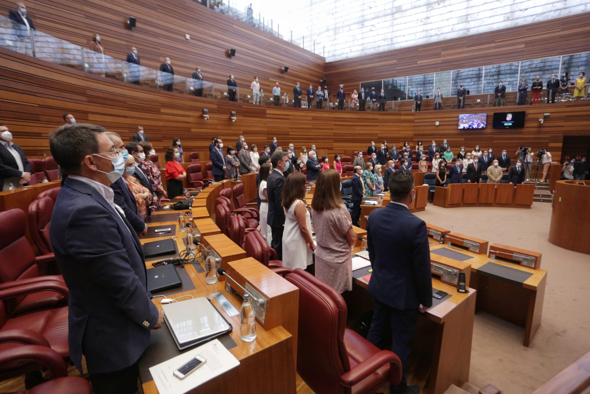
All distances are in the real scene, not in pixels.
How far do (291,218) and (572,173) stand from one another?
11.7m

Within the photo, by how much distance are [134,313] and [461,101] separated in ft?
50.7

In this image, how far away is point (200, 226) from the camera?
8.28 feet

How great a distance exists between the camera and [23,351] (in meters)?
1.23

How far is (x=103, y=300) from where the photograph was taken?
1.10 meters

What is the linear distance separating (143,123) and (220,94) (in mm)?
2915

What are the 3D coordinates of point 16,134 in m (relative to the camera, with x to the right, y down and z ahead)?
(-4.92, -1.09, 5.21)

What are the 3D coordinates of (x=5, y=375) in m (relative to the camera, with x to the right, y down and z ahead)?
(-1.37, 0.84, 1.40)

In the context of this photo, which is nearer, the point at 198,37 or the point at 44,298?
the point at 44,298

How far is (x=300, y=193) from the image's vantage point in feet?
8.38

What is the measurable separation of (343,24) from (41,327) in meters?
18.7

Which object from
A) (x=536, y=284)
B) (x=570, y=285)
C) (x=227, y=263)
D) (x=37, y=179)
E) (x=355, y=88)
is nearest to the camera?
(x=227, y=263)

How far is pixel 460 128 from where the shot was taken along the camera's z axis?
1333 cm

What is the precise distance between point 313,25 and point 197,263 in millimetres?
18926

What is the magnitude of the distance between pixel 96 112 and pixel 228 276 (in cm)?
681

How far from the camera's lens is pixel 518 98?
1208cm

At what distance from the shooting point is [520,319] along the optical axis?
288cm

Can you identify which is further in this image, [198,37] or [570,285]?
[198,37]

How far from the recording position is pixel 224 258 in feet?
5.84

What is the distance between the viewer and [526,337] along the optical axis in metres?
2.61

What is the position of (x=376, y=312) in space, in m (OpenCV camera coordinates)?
(0.55, 0.79, 2.01)

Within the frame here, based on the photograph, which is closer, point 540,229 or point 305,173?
point 540,229

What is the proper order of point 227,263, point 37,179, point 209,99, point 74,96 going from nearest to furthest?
point 227,263
point 37,179
point 74,96
point 209,99
